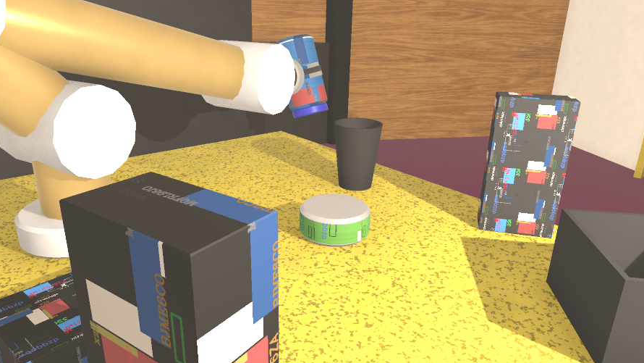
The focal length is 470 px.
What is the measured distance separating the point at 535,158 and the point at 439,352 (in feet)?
0.93

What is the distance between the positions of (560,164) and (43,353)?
0.53m

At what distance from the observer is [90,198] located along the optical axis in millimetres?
249

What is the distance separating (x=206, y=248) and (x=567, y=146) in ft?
1.56

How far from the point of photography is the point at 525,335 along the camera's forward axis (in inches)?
15.99

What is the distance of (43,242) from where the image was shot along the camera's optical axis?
49.4 cm

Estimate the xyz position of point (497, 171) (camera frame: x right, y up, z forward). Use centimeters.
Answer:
(21.0, 1.2, 56.9)

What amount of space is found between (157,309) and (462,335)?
0.910 feet

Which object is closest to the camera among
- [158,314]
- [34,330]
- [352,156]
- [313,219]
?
[158,314]

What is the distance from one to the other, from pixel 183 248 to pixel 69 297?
9.02 inches

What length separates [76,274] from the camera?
259mm

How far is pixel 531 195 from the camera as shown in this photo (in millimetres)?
569

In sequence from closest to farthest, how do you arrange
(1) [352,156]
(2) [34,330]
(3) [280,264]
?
(2) [34,330] → (3) [280,264] → (1) [352,156]

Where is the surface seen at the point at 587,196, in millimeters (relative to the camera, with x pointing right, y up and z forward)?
(1379, -79, 2472)

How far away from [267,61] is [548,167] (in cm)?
37.8

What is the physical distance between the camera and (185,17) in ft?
3.16

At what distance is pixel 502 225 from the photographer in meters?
0.59

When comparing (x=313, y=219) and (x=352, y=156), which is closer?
(x=313, y=219)

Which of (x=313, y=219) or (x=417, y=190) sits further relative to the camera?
(x=417, y=190)

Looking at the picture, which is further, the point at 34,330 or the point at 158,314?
the point at 34,330

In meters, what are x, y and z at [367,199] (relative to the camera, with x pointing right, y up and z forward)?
(0.065, -0.026, 0.684)

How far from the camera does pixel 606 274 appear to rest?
0.37 metres

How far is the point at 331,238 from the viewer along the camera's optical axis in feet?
1.77
